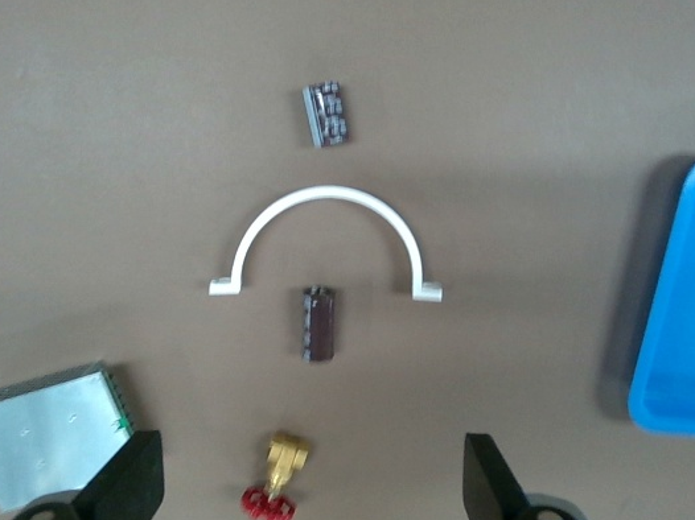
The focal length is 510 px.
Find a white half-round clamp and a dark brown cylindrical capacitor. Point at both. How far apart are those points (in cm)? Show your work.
White half-round clamp: at (424, 291), depth ≈ 43.9 cm
Dark brown cylindrical capacitor: at (319, 297), depth ≈ 43.6 cm
Offset across the image ≈ 9.0 cm
Depth offset = 43.9 - 43.6 = 0.3 cm
Total distance = √(offset across the image² + depth offset²) = √(9.0² + 0.3²) = 9.0 cm
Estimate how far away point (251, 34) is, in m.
0.407
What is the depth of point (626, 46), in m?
0.430
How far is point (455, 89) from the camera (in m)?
0.428
